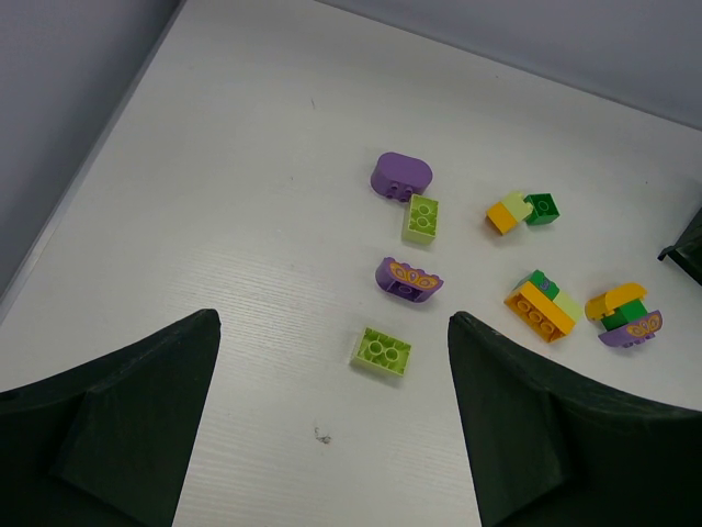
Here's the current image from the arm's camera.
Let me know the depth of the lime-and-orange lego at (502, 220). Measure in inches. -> 18.3 in
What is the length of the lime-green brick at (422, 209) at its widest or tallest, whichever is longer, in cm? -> 5.1 cm
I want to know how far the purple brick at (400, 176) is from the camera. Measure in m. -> 0.459 m
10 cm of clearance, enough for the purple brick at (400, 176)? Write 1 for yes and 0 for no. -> 1
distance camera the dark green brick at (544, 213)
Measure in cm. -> 50.2 cm
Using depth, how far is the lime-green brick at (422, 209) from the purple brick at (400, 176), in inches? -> 1.7 in
